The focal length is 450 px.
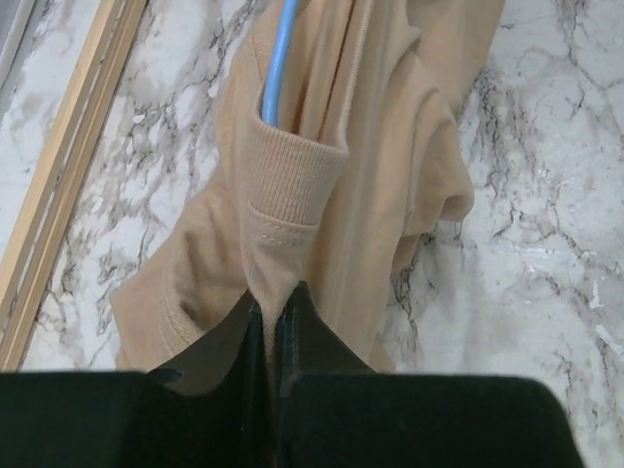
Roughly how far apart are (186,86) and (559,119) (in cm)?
31.4

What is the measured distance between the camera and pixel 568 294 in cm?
31.8

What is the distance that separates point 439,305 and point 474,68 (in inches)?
7.38

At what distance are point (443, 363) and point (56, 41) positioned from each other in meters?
0.467

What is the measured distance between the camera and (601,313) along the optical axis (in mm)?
312

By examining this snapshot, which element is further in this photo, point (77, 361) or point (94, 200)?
point (94, 200)

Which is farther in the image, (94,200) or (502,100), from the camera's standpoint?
(94,200)

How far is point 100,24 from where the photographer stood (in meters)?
0.385

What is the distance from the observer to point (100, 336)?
0.356 metres

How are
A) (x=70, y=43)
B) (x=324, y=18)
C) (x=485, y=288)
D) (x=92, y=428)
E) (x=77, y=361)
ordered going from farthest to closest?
(x=70, y=43) > (x=77, y=361) > (x=485, y=288) > (x=324, y=18) > (x=92, y=428)

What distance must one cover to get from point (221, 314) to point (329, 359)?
0.229ft

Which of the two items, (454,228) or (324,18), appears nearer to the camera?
(324,18)

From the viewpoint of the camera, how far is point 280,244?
0.379 ft

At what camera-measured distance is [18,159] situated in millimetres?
413

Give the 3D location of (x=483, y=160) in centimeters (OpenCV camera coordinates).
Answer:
(13.3, -5.7, 35.2)

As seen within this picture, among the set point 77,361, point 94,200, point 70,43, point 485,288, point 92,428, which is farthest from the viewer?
point 70,43

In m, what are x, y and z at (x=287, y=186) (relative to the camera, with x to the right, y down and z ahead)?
(-0.006, -0.012, 0.112)

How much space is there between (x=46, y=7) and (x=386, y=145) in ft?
1.472

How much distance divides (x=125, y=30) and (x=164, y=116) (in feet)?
0.311

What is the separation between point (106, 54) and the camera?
39.4 centimetres

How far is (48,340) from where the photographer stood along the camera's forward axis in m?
0.360

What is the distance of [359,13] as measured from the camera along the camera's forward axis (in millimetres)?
159

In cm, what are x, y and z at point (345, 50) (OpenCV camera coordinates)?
(1.1, -6.3, 15.6)
